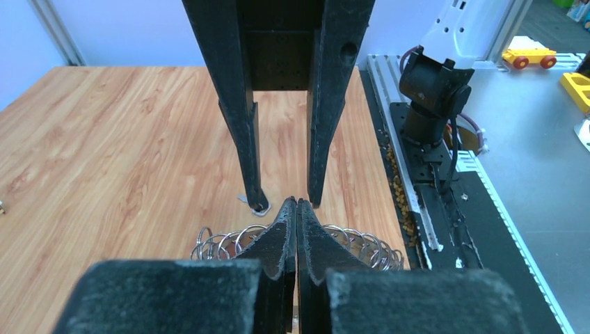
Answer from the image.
**Say the depth of the spot at (x=96, y=250). Use mm.**
Roughly 370 mm.

**Camera distance of the spot at (x=177, y=165), in mm?**
Its depth is about 472 mm.

**Find which of the spot at (x=140, y=21) and the spot at (x=439, y=28) lies farther from the camera.**
The spot at (x=140, y=21) is deeper.

